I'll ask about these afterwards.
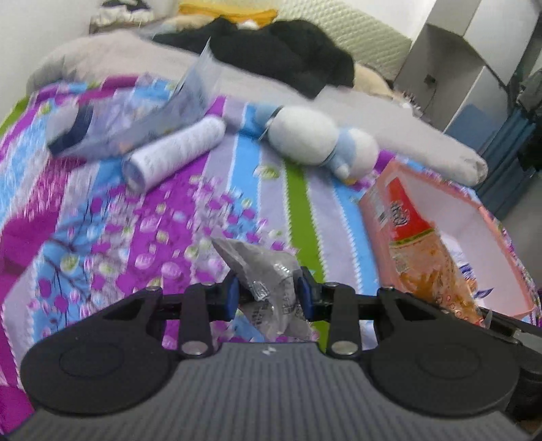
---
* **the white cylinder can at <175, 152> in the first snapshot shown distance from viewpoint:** 13.8 inches
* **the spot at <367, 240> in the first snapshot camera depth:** 16.5 inches
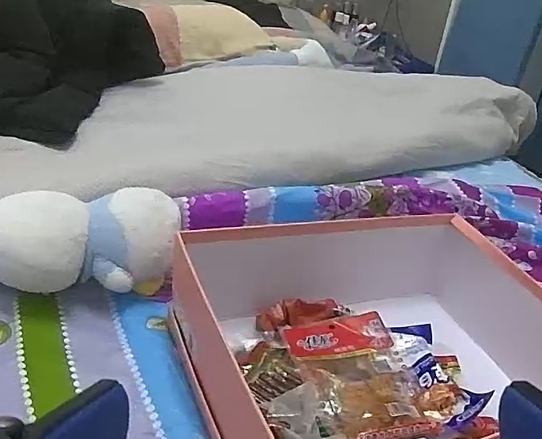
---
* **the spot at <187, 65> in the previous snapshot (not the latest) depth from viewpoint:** 21.0 inches
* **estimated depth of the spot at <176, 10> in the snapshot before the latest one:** 46.3 inches
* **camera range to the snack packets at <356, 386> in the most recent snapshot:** 20.4 inches
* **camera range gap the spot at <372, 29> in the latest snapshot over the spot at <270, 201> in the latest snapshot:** 60.9 inches
